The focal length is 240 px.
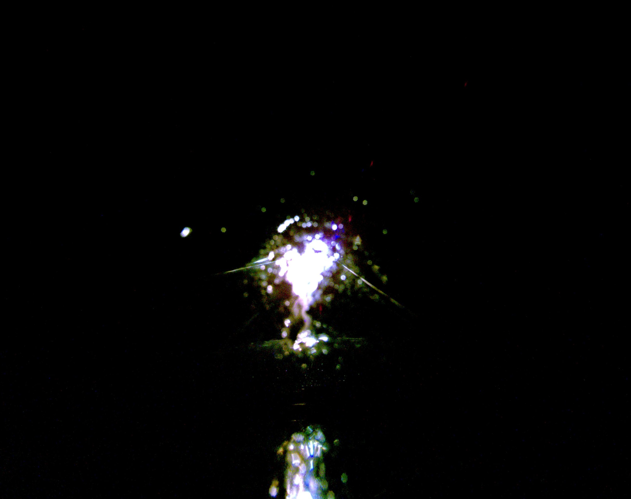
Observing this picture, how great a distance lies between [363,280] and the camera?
11725mm

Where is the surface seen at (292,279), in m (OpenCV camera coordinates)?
(-1.51, 1.68, 13.04)

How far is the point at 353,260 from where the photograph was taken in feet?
95.5

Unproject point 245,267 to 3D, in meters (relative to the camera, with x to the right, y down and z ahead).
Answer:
(-7.19, 1.81, 22.66)

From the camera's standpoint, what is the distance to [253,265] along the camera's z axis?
25.5 metres

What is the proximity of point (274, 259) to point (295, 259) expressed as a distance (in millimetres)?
4865

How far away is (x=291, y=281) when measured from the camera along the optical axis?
12.1 meters

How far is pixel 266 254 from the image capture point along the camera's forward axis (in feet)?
114

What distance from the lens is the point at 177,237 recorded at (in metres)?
77.5

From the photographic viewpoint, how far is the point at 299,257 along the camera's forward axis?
34016 mm

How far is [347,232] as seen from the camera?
2457 cm

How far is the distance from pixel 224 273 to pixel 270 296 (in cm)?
1145

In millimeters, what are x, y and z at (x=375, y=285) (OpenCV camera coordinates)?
(2268, 1495, 9594)

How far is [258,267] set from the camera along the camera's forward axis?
23145 millimetres
